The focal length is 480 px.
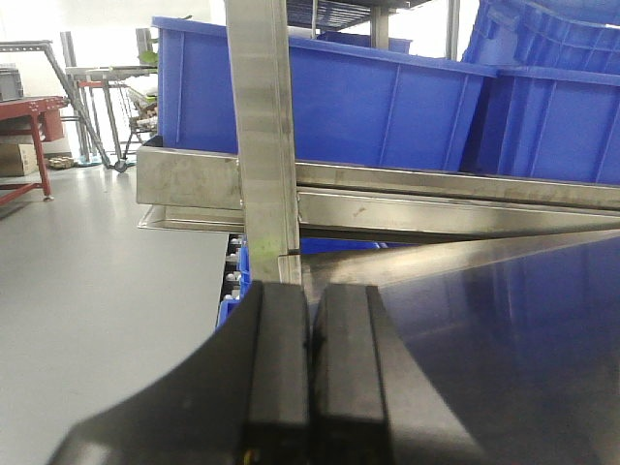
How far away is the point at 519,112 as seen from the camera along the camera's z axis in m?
0.653

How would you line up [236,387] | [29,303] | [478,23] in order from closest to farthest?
[236,387]
[478,23]
[29,303]

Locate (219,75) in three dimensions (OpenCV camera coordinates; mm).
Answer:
(-103, -175, 615)

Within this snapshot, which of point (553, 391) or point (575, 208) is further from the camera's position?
point (575, 208)

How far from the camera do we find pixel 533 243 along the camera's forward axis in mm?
567

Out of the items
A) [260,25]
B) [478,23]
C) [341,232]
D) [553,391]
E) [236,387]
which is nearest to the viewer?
[236,387]

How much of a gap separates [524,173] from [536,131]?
2.32 inches

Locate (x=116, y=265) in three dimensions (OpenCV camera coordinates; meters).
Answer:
(-0.868, 0.262, 2.281)

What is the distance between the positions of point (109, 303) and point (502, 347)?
6.024 feet

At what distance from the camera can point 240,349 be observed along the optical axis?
0.087 m

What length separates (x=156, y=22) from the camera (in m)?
0.591

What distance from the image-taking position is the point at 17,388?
1.431 m

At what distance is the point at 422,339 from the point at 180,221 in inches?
13.97

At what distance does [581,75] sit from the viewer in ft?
2.050

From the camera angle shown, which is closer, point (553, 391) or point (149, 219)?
point (553, 391)

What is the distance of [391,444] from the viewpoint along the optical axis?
6.5 centimetres

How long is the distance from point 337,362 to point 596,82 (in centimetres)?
69.3

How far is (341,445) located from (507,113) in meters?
0.682

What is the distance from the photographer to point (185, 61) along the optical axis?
0.608 m

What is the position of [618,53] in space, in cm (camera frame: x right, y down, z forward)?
(42.0, -20.7, 63.1)

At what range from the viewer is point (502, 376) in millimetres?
321

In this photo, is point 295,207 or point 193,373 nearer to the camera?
point 193,373

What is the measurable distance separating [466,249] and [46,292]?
6.426ft
